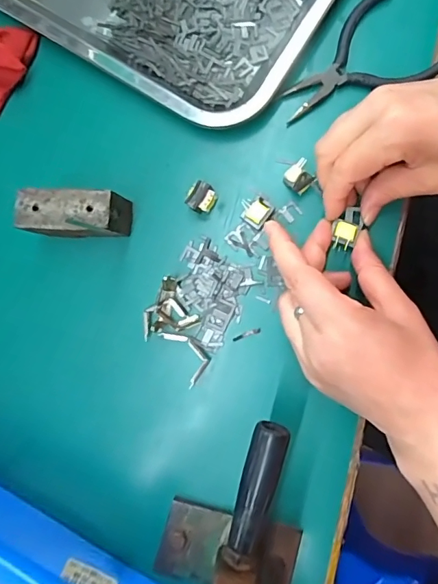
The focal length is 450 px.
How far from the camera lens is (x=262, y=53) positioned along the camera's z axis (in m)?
0.295

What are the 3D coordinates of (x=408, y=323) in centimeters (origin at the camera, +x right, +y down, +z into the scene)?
(10.9, 1.6, 25.1)

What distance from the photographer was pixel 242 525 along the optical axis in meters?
0.237

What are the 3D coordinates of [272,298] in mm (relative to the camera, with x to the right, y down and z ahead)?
(38, 1, 303)

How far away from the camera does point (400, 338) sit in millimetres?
235

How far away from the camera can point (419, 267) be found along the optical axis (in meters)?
0.394

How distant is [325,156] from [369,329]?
0.106m

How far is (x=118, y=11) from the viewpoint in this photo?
310 mm

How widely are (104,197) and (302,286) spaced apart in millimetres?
130

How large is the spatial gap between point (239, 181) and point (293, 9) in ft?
0.441

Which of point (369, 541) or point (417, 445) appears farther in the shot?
point (369, 541)

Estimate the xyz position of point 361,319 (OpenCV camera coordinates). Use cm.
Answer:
(7.6, 1.2, 23.3)

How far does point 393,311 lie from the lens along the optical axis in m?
0.257

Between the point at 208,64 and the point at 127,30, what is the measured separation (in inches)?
2.65

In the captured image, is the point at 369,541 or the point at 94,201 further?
the point at 369,541

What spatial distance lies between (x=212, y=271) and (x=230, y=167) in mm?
74

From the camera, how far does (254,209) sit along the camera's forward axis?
0.949 feet

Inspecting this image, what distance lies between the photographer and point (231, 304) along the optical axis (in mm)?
305

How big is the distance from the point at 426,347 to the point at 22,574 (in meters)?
0.226

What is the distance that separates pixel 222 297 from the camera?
0.305m
